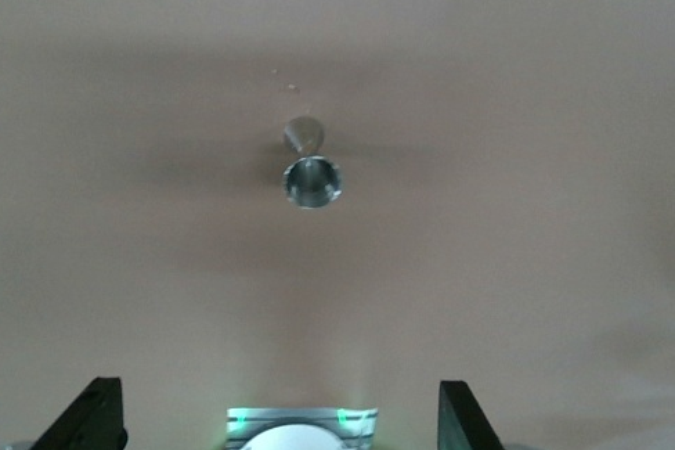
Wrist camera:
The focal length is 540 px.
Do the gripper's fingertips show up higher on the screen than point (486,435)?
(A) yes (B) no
A
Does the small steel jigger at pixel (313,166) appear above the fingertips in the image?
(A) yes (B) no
A
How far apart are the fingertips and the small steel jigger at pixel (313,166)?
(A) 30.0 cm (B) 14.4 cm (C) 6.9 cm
A
